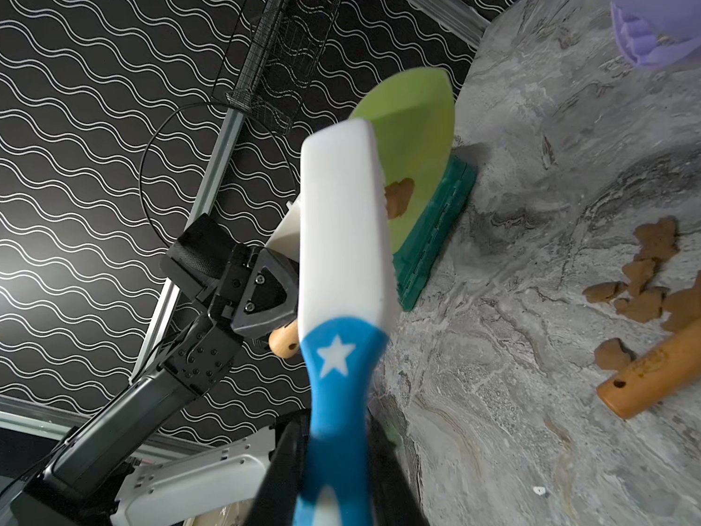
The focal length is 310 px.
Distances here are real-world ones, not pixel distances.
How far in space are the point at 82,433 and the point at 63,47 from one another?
1.862ft

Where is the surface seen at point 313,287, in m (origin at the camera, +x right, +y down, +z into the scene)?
(-0.013, 0.008, 0.107)

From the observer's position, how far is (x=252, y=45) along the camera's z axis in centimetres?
55.9

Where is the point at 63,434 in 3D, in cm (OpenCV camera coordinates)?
(-55.2, 30.6, 57.2)

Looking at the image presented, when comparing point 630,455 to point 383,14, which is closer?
point 630,455

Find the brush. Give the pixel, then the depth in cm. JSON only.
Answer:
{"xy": [341, 223], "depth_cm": 11.4}

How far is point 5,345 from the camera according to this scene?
1.783 feet

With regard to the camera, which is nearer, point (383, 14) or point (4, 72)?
point (4, 72)

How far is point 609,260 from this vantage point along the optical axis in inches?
10.81

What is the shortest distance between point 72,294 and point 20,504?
35.4cm

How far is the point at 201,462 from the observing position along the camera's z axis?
383mm

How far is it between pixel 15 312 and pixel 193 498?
0.490 metres

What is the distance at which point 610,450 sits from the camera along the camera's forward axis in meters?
0.229

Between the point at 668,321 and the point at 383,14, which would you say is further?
the point at 383,14

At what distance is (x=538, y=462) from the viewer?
26.8cm

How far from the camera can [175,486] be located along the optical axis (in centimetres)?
36.3

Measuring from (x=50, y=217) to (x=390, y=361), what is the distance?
0.643m

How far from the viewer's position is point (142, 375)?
1.113 feet
